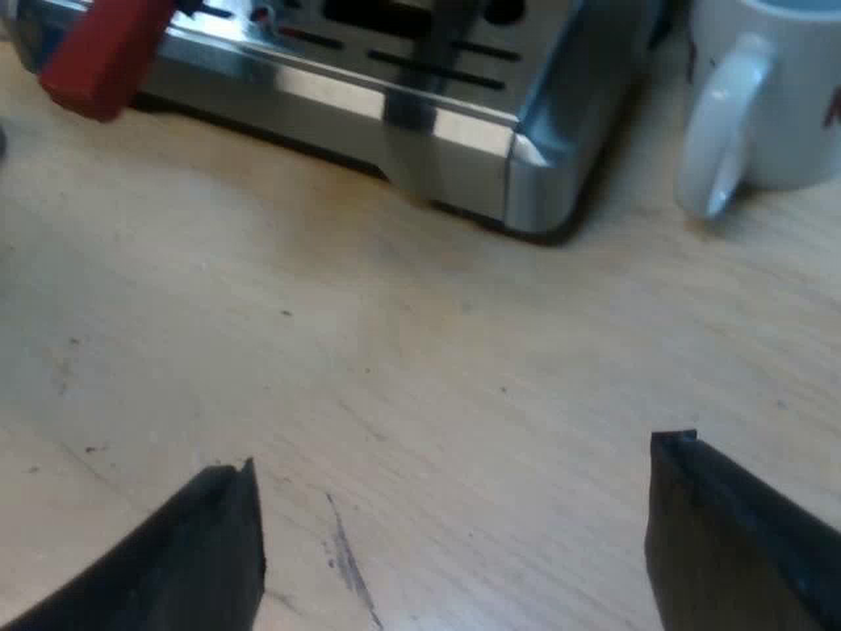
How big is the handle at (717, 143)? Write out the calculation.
Actual span ≈ 6.9 cm
Endpoints: (698, 215), (748, 34)
Span in pixels = √((748 - 698)² + (215 - 34)²) = 188 px
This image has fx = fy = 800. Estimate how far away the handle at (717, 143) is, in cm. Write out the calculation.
Depth = focal length × actual span / span in pixels = 800 × 6.9 / 188 = 29.4 cm
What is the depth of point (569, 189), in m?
0.341
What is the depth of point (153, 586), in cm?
8.1
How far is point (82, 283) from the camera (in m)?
0.407
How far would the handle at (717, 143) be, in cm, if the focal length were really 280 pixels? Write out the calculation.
Depth = focal length × actual span / span in pixels = 280 × 6.9 / 188 = 10.3 cm
